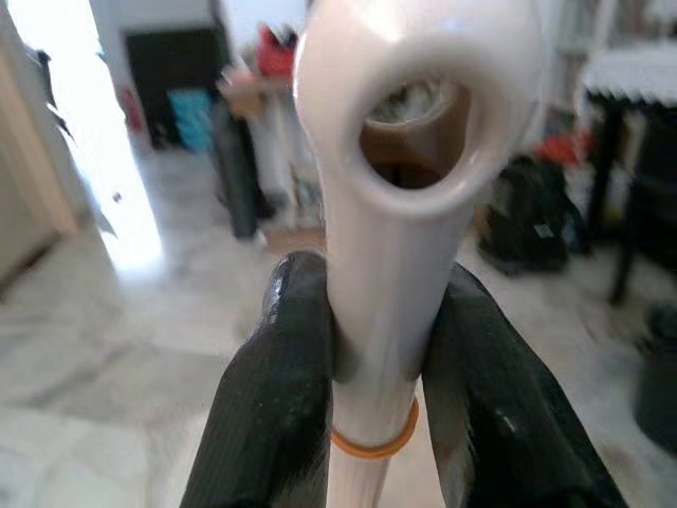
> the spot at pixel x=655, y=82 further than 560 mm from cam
Yes
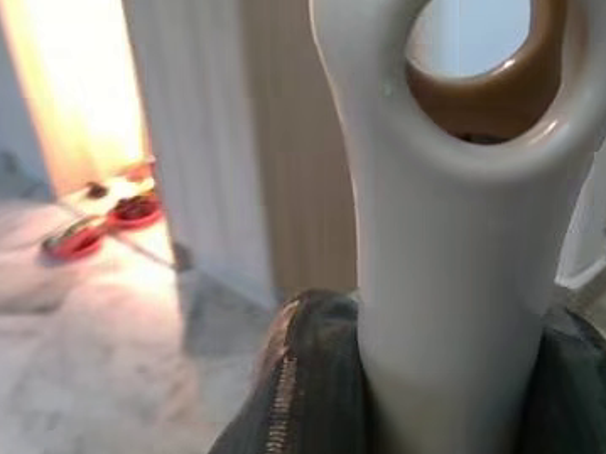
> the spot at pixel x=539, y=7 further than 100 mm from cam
No
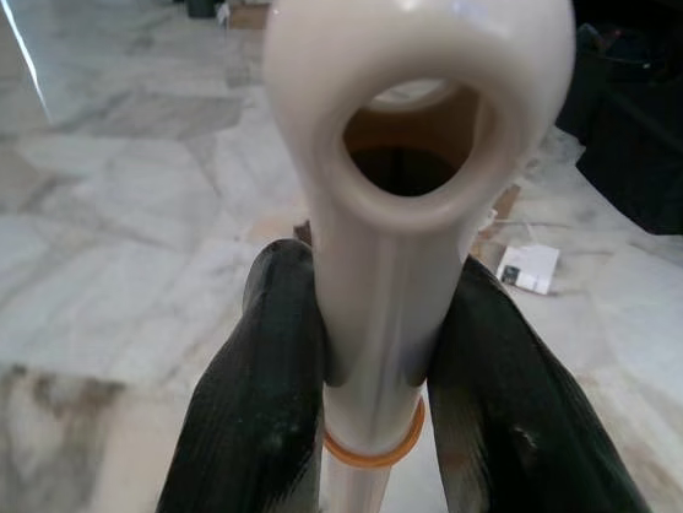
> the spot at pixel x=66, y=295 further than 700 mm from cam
Yes
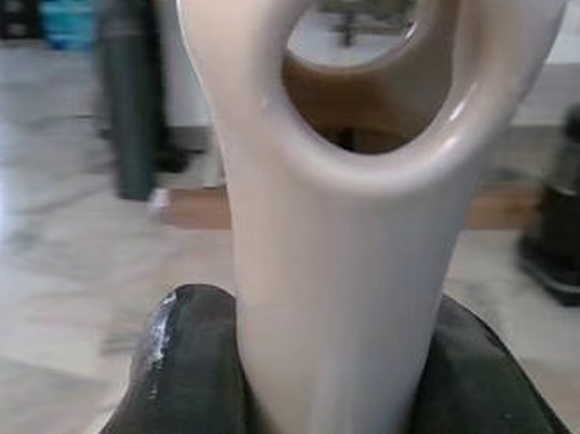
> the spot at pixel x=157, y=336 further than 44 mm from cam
Yes
